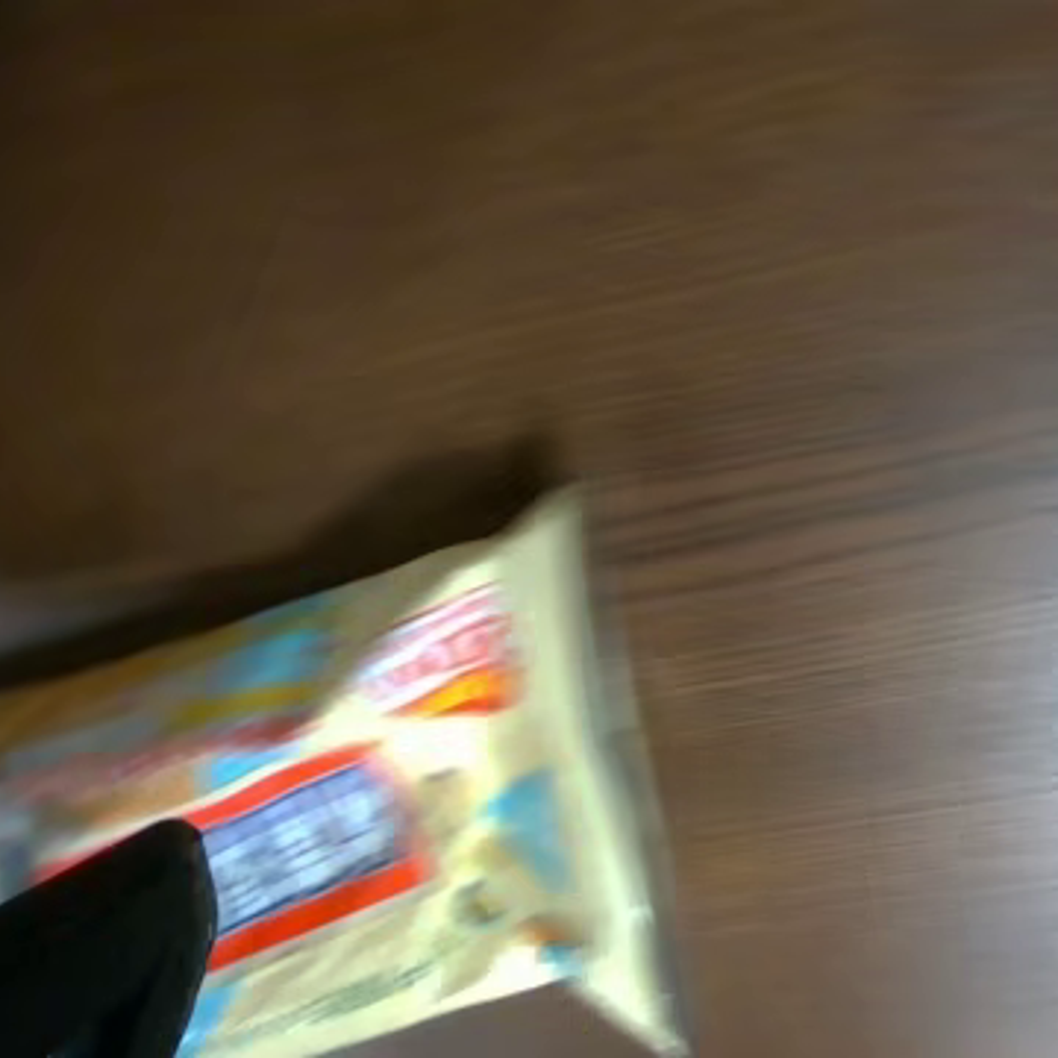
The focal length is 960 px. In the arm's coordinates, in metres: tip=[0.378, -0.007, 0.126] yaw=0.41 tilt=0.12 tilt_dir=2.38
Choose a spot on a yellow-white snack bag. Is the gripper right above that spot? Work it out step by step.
Yellow-white snack bag: at (371, 730)
Where the gripper would land: (696, 492)
Offset right in the image ~ -0.072 m
Offset up in the image ~ -0.048 m
Image right, in the arm's axes = (cos(yaw), sin(yaw)) = (cos(0.41), sin(0.41)) = (0.917, 0.399)
Image up, in the arm's axes = (-sin(yaw), cos(yaw)) = (-0.399, 0.917)
Move = offset right * image right + offset up * image up = -0.072 * (0.917, 0.399) + (-0.048) * (-0.399, 0.917) = (-0.047, -0.073) m
New position = tip + move = (0.378, -0.007) + (-0.047, -0.073) = (0.331, -0.080) m
Distance to move = sqrt((-0.047)**2 + (-0.073)**2) = 0.087 m
Lined up (within 0.02 m)? 0.087 >= 0.02, so no
